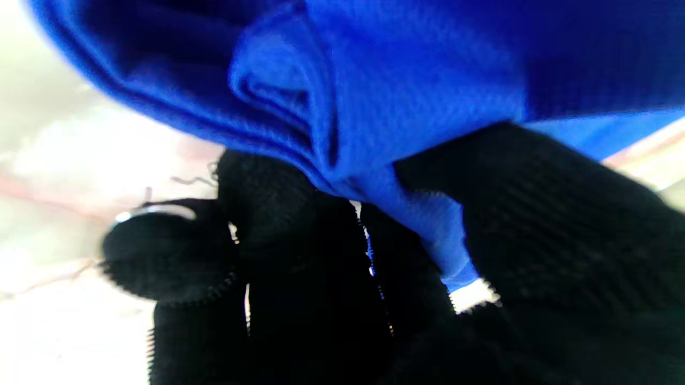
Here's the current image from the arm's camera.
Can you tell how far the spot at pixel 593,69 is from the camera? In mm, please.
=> 80
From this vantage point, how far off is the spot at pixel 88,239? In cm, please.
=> 10.6
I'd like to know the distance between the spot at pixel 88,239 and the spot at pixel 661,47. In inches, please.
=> 7.5
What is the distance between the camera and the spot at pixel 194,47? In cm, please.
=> 6.7
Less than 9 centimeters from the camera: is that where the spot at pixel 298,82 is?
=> yep
